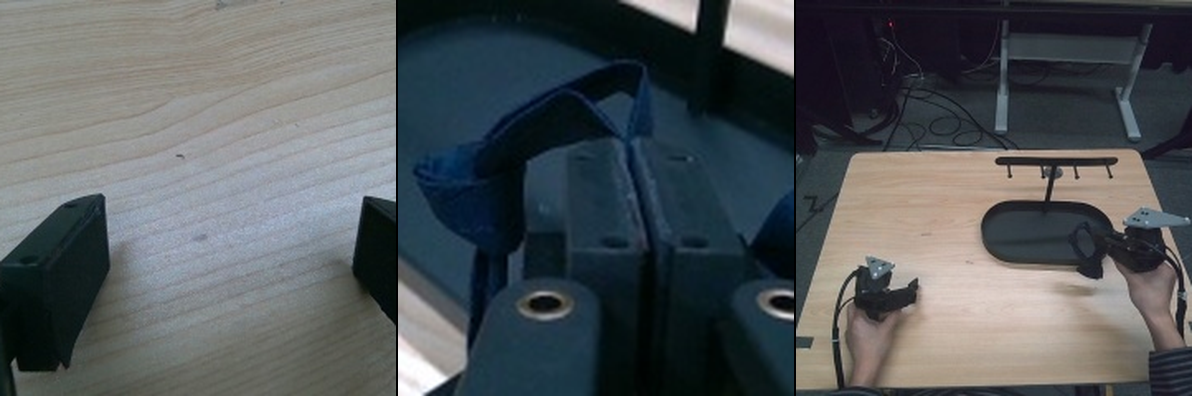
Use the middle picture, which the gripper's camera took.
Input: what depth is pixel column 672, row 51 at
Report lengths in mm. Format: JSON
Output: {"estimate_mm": 300}
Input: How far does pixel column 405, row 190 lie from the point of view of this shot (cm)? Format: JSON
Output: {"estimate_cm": 27.8}
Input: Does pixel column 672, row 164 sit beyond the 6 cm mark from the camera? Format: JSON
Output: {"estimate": true}
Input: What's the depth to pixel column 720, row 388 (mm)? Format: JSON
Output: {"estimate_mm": 80}
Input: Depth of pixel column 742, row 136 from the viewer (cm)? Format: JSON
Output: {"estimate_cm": 29.0}
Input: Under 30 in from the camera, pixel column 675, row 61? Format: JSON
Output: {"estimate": true}
